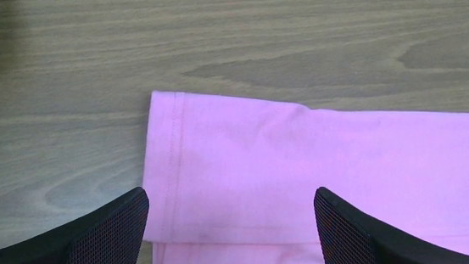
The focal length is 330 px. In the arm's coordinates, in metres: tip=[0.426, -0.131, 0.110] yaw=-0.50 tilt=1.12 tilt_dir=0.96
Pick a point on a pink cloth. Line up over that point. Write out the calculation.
Pink cloth: pixel (236, 166)
Where the gripper would land: (207, 208)
Gap right in the picture ~ 0.020 m
Gap up in the picture ~ 0.030 m
Picture right, in the arm's axes = (cos(yaw), sin(yaw)) = (cos(-0.50), sin(-0.50)) = (0.878, -0.479)
Picture up, in the arm's axes = (-sin(yaw), cos(yaw)) = (0.479, 0.878)
Move = gap right * picture right + gap up * picture up = 0.020 * (0.878, -0.479) + 0.030 * (0.479, 0.878) = (0.032, 0.017) m
Target = tip + move = (0.426, -0.131) + (0.032, 0.017) = (0.458, -0.114) m
Length of the move = sqrt(0.032**2 + 0.017**2) = 0.036 m
Already lined up (within 0.02 m)? 0.036 >= 0.02, so no
